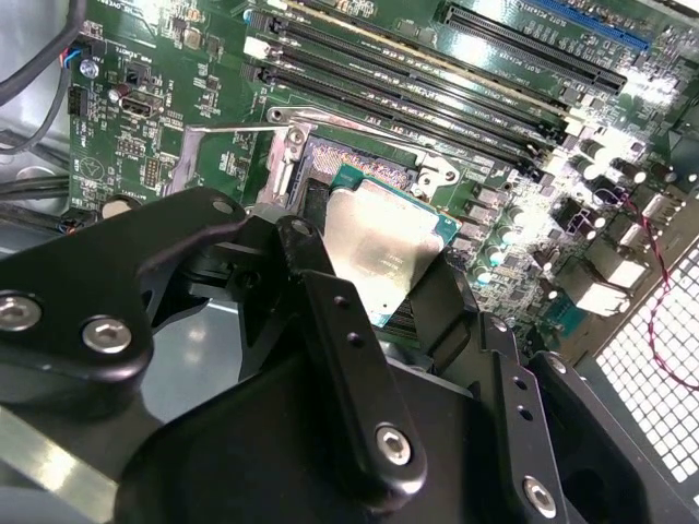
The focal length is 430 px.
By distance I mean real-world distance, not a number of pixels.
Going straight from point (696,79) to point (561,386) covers 18.9 cm.
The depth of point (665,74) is 20.1 cm.
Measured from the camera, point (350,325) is 8.4 cm away.
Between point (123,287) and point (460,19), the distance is 17.7 cm.
